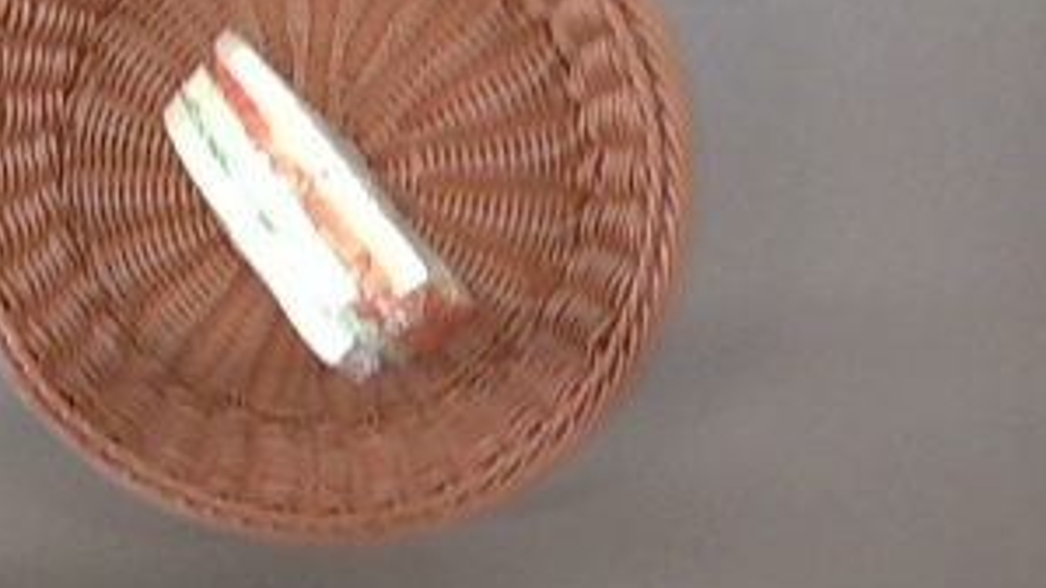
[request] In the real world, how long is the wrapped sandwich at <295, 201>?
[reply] Approx. 5.3 inches.
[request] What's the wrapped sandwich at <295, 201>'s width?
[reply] Approx. 2.1 inches.
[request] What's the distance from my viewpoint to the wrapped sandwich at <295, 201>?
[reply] Approx. 19.0 inches.
